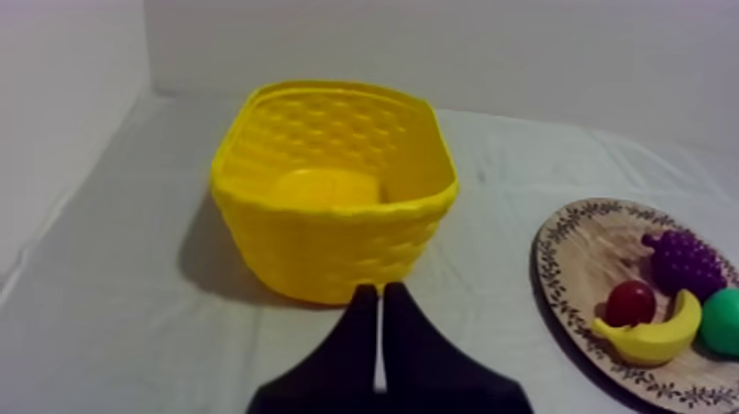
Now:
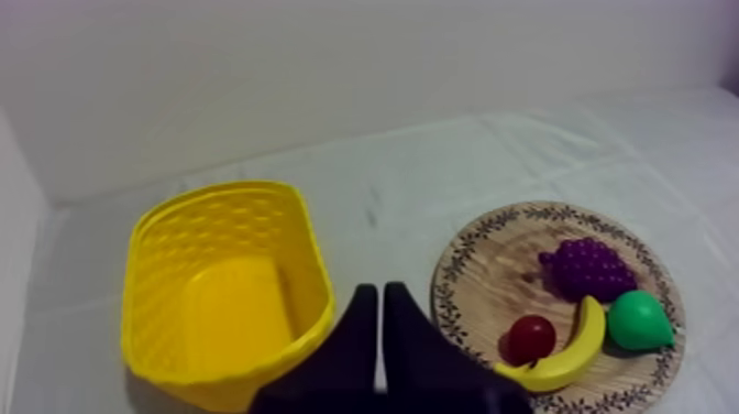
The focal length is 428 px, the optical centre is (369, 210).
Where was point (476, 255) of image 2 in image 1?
[580, 229]
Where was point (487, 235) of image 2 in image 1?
[592, 216]
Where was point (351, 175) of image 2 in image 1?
[466, 139]
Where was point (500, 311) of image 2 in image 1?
[598, 282]
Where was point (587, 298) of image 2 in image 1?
[683, 291]
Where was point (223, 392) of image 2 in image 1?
[310, 239]
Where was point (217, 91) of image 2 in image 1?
[357, 27]
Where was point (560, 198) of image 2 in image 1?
[660, 209]
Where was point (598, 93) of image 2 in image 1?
[700, 145]
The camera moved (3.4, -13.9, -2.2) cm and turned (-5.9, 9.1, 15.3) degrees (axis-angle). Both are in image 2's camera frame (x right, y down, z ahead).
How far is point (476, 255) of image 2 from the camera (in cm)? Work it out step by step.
Match in image 1: (580, 229)
Lens distortion: too large to triangulate
Estimated depth ≈ 51.2 cm
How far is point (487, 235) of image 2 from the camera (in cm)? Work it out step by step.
Match in image 1: (592, 216)
Lens distortion: too large to triangulate
Estimated depth ≈ 53.5 cm
